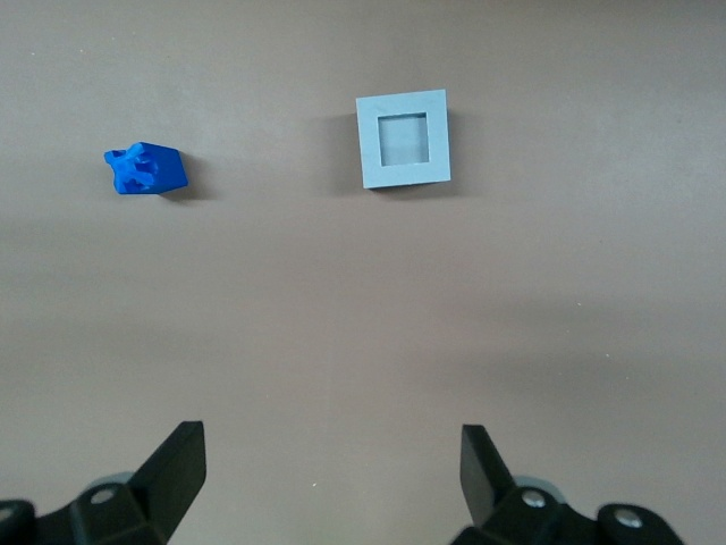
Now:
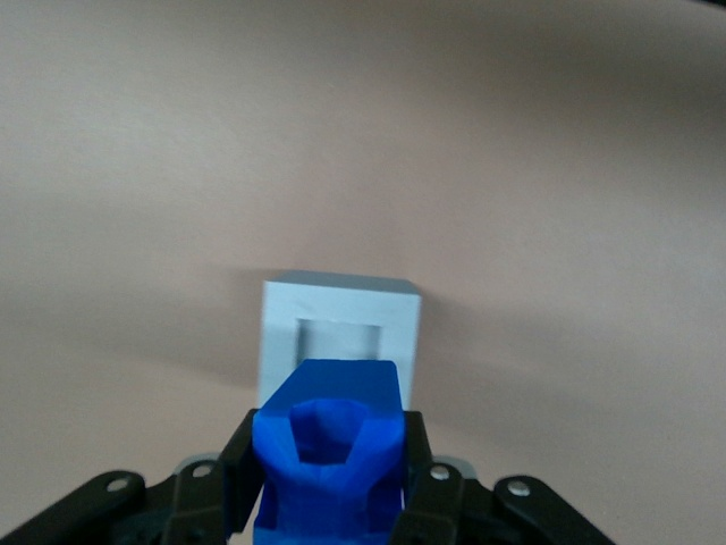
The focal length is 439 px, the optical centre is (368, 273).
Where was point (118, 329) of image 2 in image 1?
[261, 172]
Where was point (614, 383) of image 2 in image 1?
[584, 148]
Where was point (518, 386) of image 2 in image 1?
[520, 162]
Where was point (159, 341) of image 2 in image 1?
[287, 175]
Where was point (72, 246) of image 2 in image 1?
[224, 124]
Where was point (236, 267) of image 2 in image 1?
[327, 117]
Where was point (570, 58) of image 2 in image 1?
out of view
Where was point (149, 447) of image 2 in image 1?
[292, 245]
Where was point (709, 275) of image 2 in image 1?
[638, 61]
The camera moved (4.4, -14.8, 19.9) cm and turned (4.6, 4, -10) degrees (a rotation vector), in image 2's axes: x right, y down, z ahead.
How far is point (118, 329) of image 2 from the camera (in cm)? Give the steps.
In image 1: (261, 172)
Lens distortion: small
Without the rotation = (261, 172) rotated by (-4.6, -4, 10) degrees = (246, 187)
Disparity in y = 187 - 329 = -142 px
Pixels from centre = 187 - 273 = -86 px
Depth = (focal length * move down - pixels from centre * move ahead) / disparity = (439 * (-14.8) - (-86) * 19.9) / (-142) = (-6497.2 - (-1711.4)) / (-142) = -4785.8 / (-142) = 33.7 cm
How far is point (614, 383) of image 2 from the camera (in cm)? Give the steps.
In image 1: (584, 148)
Lens distortion: small
Without the rotation = (584, 148) rotated by (-4.6, -4, 10) degrees = (559, 223)
Disparity in y = 223 - 383 = -160 px
Pixels from centre = 223 - 273 = -50 px
Depth = (focal length * move down - pixels from centre * move ahead) / disparity = (439 * (-14.8) - (-50) * 19.9) / (-160) = (-6497.2 - (-995)) / (-160) = -5502.2 / (-160) = 34.4 cm
